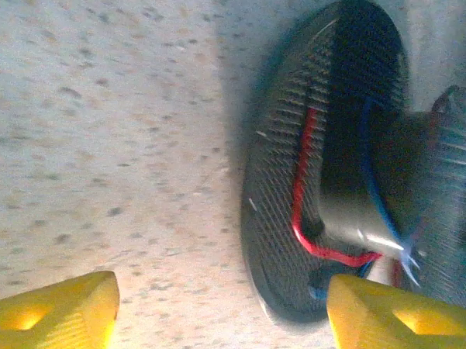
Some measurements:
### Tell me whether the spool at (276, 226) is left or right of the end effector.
right

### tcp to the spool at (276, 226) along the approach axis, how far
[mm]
56

